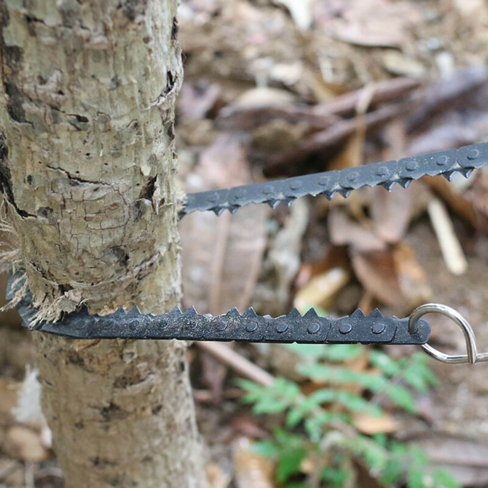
Find the depth of the chainsaw chain seen at (x=232, y=327). (Unit: mm) Tell me briefly.
The chainsaw chain seen at (x=232, y=327) sits about 263 mm away.
Please check if the dry fallen leaf seen at (x=222, y=237)'s width goes beyond 30 mm. Write 1 for yes and 0 for no.
1
Estimate how far from the lens the twig on ground seen at (x=447, y=238) is. (Unit: mm) Tell me briefly.
Roughly 511 mm from the viewpoint.
How wide is the chainsaw chain seen at (x=232, y=327), so I know how far to open the claw in mm? Tell me briefly.
About 9 mm, judging by the image.
the steel ring seen at (x=457, y=321) or the dry fallen leaf seen at (x=222, y=237) nearer to camera
Tell me briefly.
Pretty sure it's the steel ring.
Give me the width of the twig on ground seen at (x=447, y=238), please. (Unit: mm) Tell me briefly.
My estimate is 10 mm.
Let me know the length of the twig on ground seen at (x=447, y=238). (Unit: mm) Tell me briefly.
47 mm.
